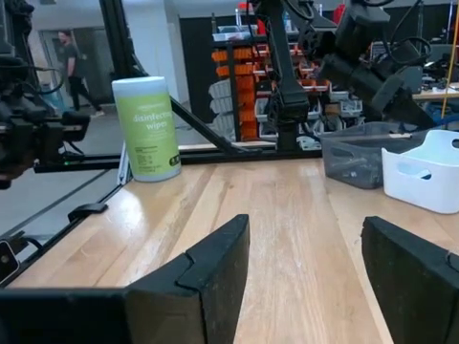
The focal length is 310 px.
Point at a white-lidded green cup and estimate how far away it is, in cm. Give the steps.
Location: (140, 92)
Endpoints: (137, 77), (160, 180)
Span in the image = √((160 - 137)² + (180 - 77)²) = 106 px
Physical span ≈ 21.0 cm
Distance = focal length × physical span / span in the image = 310 × 21.0 / 106 = 61.4 cm
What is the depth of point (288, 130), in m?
0.754
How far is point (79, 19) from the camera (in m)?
4.265
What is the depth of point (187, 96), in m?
4.399
